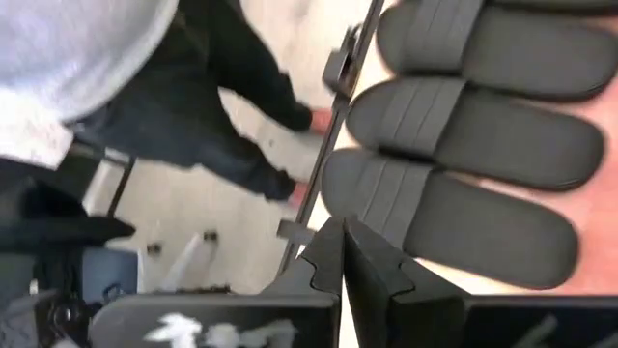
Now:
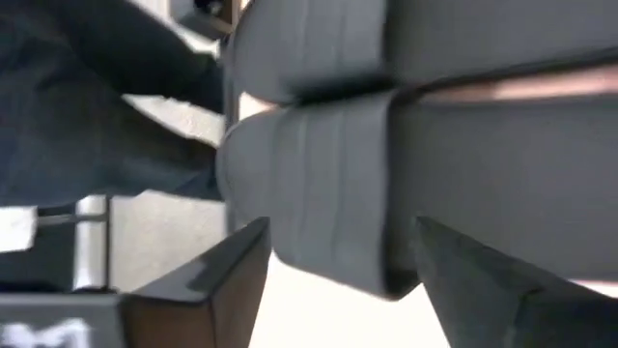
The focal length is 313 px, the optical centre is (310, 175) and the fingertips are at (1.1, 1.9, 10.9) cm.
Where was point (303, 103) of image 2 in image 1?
[381, 152]
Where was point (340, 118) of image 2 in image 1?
[404, 169]
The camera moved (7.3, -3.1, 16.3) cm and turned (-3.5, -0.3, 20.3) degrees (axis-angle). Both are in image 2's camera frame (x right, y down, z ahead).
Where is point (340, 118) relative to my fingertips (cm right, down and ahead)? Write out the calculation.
Match in image 1: (404, 169)
Lens distortion: small
Without the rotation = (404, 169) rotated by (3.5, 0.3, -20.3) degrees = (395, 117)
Parallax in x = 395 - 340 = 55 px
Pixels from centre = 395 - 310 = 85 px
Depth = (focal length * move right - pixels from centre * move ahead) / parallax = (313 * 7.3 - 85 * 16.3) / 55 = (2284.9 - 1385.5) / 55 = 899.4 / 55 = 16.4 cm
Right of the camera = (x - centre x) * depth / focal length = (340 - 310) * 16.4 / 313 = 1.6 cm
Down from the camera = (y - centre y) * depth / focal length = (118 - 175) * 16.4 / 313 = -3.0 cm
From the fingertips = (right, down, depth) - fingertips = (1.6, -3.0, 16.4) - (1.1, 1.9, 10.9) = (0.5, -4.9, 5.5) cm
Would the fingertips close on that exact spot? no
